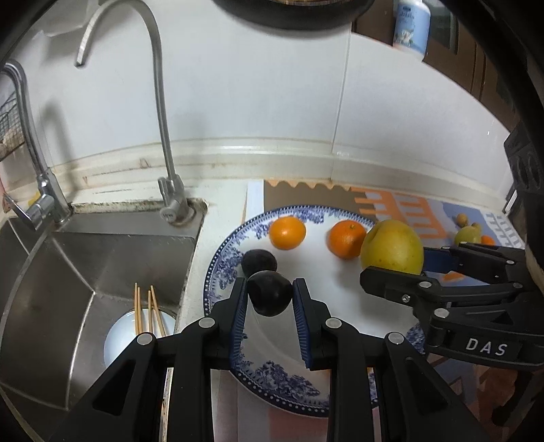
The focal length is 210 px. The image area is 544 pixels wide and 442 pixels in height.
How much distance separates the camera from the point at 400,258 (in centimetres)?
11.5

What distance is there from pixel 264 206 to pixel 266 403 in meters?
0.212

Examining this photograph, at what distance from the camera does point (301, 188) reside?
285 mm

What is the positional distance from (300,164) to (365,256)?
20.4 cm

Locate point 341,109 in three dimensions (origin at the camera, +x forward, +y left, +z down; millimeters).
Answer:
(252, -105, -176)

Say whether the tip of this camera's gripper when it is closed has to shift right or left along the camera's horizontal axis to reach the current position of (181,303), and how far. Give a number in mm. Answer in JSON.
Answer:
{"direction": "left", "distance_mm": 75}

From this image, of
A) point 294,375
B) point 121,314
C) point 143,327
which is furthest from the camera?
point 121,314

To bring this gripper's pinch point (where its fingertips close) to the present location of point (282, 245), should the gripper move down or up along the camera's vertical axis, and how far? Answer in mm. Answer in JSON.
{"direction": "up", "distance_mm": 21}

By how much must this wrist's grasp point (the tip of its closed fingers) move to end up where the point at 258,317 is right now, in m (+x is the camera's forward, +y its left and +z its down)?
(0.021, 0.008, 0.032)

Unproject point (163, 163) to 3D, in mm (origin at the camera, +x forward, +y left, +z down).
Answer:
(287, 166, -106)

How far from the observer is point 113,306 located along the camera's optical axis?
0.332 meters

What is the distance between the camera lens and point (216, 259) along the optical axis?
0.179 metres

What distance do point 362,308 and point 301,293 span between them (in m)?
0.097

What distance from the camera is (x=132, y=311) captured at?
273 mm

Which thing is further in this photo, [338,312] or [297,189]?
[297,189]

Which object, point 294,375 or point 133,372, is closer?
point 133,372

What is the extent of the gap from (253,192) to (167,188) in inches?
4.57

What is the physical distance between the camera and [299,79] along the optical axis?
0.733 feet

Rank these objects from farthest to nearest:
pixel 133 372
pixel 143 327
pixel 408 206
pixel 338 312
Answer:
pixel 408 206, pixel 143 327, pixel 338 312, pixel 133 372

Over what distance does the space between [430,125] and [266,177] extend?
1.030ft

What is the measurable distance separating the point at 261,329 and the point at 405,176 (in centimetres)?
34.9

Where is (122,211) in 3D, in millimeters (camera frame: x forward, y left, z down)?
(265, 226, -30)

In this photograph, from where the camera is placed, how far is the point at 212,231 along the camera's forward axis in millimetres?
227

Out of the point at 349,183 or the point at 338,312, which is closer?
the point at 338,312

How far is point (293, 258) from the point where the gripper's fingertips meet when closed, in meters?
0.071

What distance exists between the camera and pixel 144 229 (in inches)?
9.61

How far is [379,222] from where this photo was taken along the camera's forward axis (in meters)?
0.139
